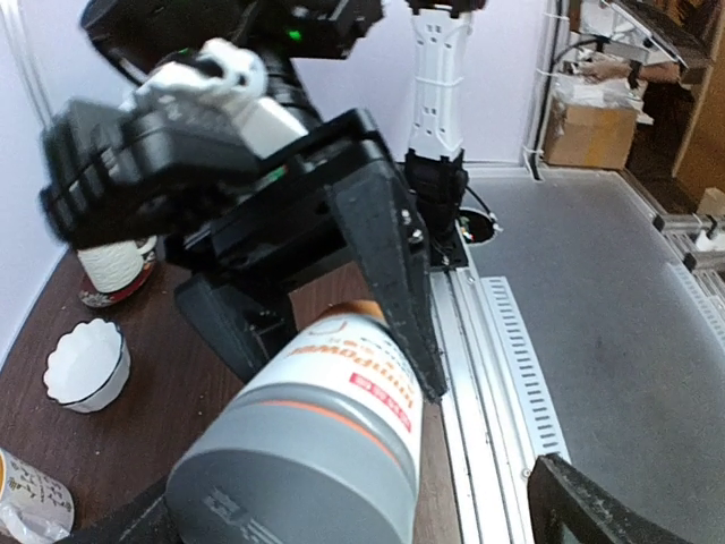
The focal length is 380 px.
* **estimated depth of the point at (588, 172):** 0.743 m
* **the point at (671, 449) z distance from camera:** 0.325 m
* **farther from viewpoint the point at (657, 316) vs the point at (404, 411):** the point at (657, 316)
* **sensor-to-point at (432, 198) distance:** 0.513 m
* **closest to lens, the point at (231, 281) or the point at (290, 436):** the point at (290, 436)
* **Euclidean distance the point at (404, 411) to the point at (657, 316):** 0.561 m
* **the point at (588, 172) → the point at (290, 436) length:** 0.890 m
